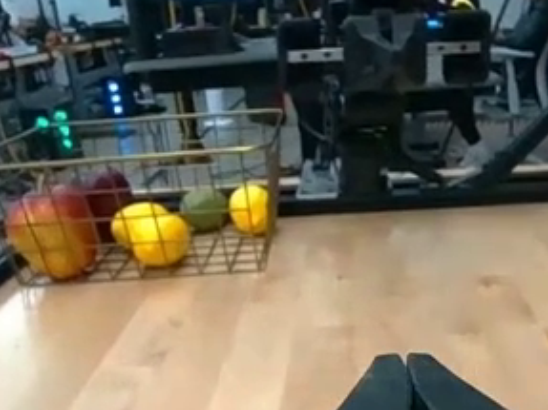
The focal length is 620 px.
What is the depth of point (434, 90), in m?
0.606
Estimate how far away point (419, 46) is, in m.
0.525
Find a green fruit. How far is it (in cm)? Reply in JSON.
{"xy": [205, 205], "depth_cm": 69.9}
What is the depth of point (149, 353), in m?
0.464
